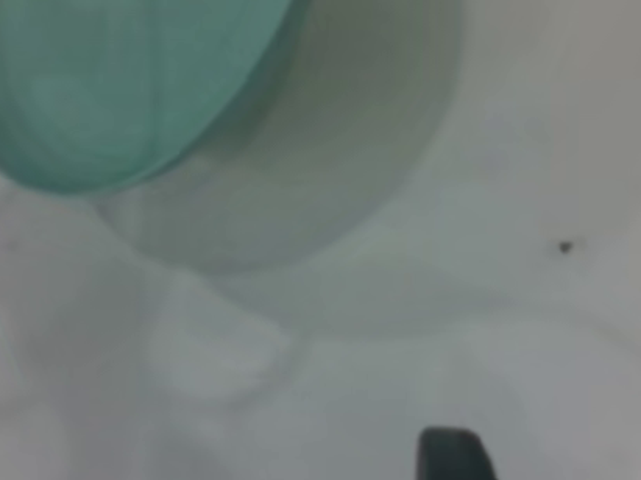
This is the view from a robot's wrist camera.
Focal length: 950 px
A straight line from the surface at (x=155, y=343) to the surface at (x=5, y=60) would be 13.2 cm long.
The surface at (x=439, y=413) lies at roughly 34.0 cm from the camera.
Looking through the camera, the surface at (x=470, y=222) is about 36.3 cm away.
